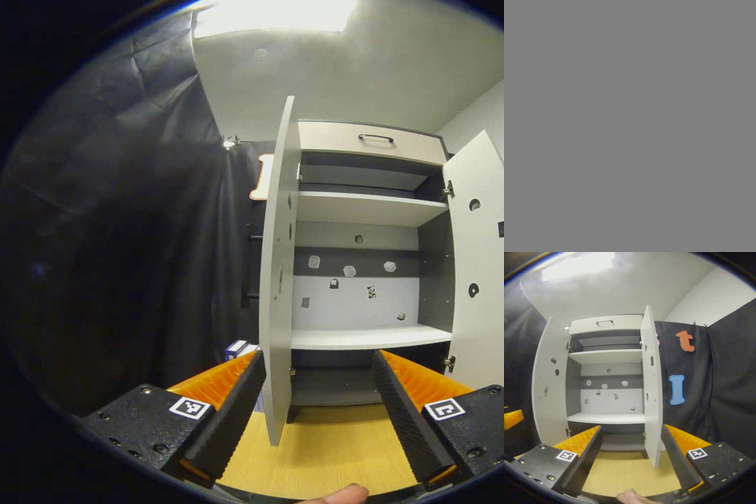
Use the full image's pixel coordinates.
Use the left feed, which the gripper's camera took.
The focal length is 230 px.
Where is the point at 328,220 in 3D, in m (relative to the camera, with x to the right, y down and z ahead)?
(0.278, -0.136, 0.783)

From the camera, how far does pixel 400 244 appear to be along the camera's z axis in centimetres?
72.0

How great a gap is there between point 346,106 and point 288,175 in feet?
6.97

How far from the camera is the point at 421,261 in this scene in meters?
0.66

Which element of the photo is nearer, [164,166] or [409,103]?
[164,166]

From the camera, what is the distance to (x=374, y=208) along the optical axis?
0.59 m

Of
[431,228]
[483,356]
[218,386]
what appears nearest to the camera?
[218,386]

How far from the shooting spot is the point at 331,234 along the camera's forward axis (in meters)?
0.81

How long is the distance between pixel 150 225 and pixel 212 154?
561 mm

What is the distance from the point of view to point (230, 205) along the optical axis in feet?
3.62

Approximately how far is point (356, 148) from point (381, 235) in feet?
1.32

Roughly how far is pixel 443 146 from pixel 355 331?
2.606 feet

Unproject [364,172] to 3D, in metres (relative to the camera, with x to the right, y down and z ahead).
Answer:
(0.367, -0.319, 0.654)

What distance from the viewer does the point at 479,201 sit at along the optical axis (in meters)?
0.30

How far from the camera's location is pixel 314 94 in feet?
5.33

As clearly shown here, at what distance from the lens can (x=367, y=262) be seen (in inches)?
29.58

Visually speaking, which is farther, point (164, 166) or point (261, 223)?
point (261, 223)

